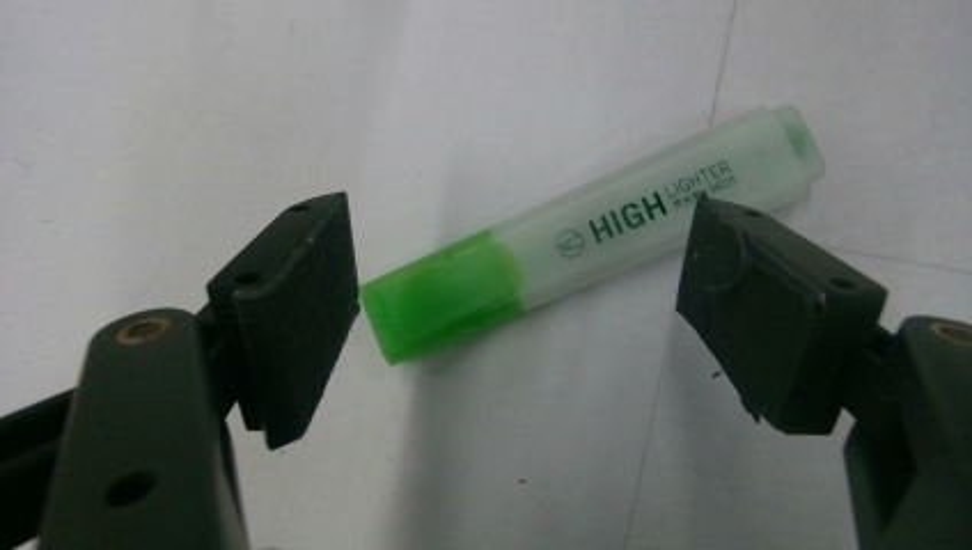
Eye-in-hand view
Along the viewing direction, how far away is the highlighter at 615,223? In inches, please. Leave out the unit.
4.8
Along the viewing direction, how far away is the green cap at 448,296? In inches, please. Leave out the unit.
5.0
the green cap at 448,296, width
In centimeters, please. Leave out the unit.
2.3
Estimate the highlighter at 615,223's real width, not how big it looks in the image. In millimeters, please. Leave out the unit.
23
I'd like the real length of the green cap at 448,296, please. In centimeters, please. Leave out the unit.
4.0
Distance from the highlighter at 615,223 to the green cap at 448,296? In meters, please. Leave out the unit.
0.046
